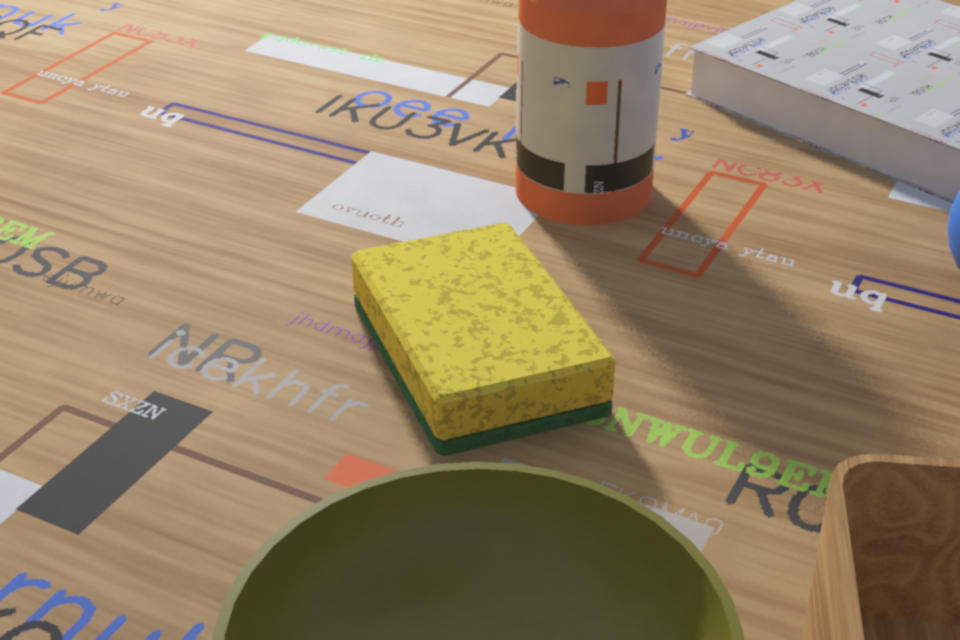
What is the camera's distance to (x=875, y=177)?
631 millimetres

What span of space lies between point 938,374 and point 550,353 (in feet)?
0.473

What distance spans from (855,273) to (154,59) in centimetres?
37.8

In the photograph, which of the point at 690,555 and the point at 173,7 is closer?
the point at 690,555

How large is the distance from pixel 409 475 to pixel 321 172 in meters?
0.260

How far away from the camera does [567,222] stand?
0.597 metres

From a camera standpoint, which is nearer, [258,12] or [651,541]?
[651,541]

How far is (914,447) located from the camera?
47.6cm

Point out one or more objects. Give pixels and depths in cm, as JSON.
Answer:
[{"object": "sponge", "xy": [481, 338], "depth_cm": 48.5}]

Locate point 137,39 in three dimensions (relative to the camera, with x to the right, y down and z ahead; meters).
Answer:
(-0.182, -0.149, 0.756)

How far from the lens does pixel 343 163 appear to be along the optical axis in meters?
0.641

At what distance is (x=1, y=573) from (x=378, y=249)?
0.594 feet

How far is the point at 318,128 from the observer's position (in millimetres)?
670

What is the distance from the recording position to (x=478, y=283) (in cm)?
51.3

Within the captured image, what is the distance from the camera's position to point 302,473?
0.465 m

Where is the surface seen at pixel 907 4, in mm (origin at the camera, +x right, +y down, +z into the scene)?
(219, -162, 730)

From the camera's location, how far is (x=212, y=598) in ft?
1.372

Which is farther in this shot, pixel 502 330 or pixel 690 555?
pixel 502 330
